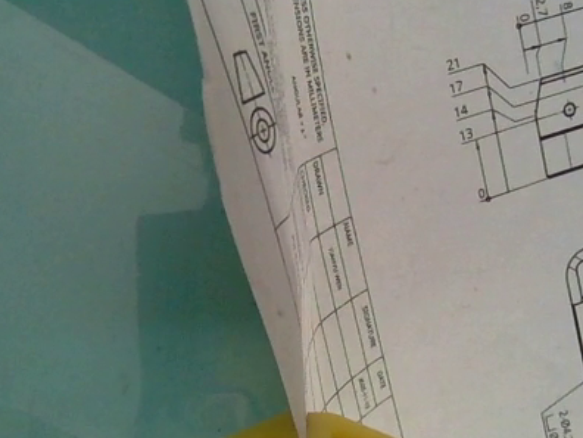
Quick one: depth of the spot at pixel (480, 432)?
Approximately 13.3 centimeters

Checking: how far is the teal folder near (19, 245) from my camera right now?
Approximately 12.4 centimeters

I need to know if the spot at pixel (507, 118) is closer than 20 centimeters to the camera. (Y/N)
Y

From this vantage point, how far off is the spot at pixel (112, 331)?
Approximately 12.9 centimeters

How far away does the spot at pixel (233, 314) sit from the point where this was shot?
Approximately 13.0 centimeters

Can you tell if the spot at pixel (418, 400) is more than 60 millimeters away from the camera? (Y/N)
Y

